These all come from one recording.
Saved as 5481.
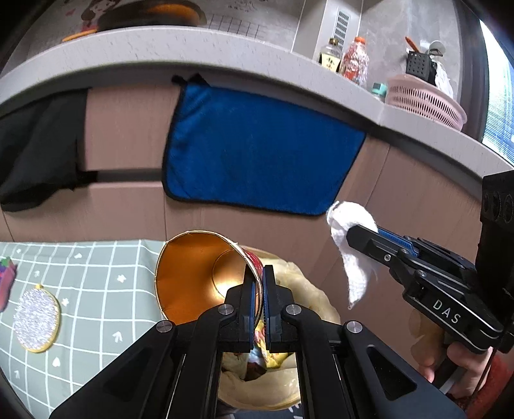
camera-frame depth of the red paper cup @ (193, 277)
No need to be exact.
5 in
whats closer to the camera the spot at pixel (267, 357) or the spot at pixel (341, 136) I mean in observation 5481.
the spot at pixel (267, 357)
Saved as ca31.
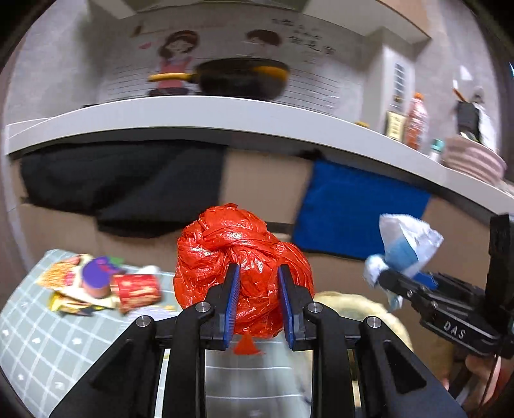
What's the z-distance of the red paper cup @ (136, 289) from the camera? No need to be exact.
10 in
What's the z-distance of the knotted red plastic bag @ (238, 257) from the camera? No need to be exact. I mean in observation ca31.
5 in
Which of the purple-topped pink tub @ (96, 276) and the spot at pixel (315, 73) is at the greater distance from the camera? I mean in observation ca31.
the spot at pixel (315, 73)
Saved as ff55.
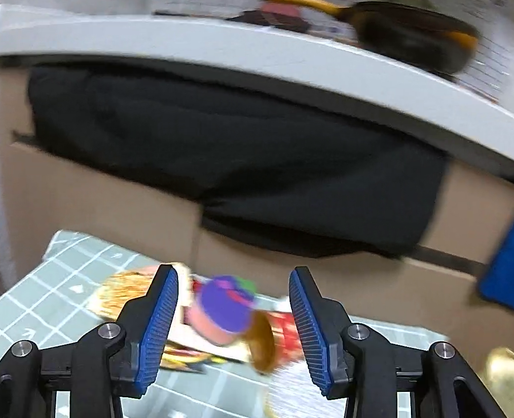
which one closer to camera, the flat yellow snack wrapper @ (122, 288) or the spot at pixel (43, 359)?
the spot at pixel (43, 359)
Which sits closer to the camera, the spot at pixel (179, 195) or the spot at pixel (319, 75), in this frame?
the spot at pixel (319, 75)
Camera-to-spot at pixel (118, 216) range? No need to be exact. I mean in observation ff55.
18 in
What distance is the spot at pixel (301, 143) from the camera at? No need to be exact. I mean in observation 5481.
13 in
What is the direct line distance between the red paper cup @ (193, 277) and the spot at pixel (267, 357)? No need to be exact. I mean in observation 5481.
8 in
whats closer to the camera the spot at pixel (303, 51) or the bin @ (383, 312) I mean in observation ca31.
the bin @ (383, 312)
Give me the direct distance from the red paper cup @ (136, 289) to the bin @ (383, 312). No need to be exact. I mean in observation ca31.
19 in
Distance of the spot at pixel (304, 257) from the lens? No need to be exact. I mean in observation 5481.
21 in
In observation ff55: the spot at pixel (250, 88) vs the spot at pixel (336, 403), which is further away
the spot at pixel (250, 88)
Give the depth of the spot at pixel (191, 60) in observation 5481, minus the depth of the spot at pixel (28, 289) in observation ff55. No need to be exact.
-5 in
